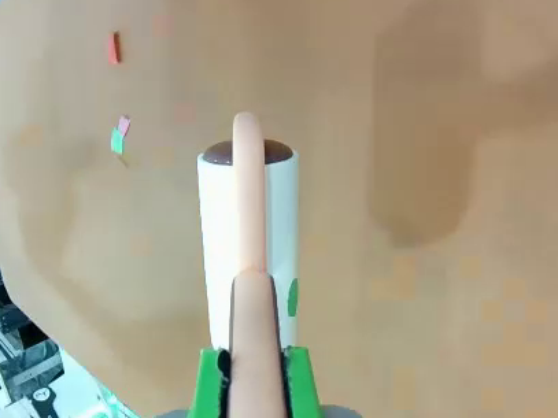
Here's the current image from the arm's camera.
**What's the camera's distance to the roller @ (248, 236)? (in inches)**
The camera is 7.2 inches from the roller @ (248, 236).

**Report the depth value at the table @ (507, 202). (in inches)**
Looks like 10.0 inches.

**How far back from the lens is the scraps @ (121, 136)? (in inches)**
19.3 inches.

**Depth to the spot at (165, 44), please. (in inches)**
16.3 inches or so.

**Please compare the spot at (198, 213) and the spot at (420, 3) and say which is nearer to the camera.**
Going with the spot at (420, 3).

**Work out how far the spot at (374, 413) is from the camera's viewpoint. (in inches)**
It's roughly 13.8 inches from the lens.

